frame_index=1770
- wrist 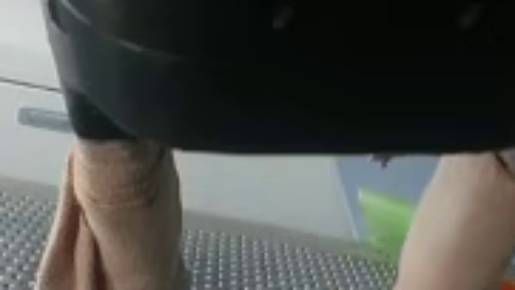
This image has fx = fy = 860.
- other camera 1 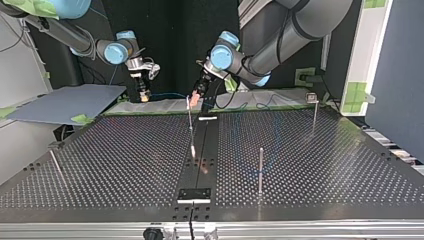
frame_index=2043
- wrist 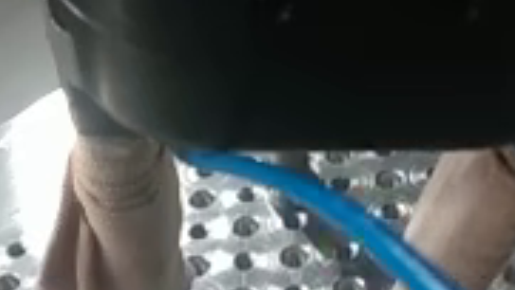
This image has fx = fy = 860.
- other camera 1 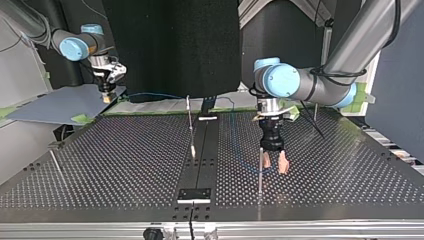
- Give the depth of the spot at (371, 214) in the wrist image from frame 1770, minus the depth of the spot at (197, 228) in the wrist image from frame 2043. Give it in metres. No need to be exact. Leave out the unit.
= 0.67
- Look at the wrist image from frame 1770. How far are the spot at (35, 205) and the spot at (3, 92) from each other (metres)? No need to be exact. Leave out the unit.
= 0.55
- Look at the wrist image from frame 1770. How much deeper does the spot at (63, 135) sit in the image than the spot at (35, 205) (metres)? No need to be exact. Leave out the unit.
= 0.52
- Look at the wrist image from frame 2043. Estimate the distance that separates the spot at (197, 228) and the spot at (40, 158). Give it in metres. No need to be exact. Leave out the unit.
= 0.07
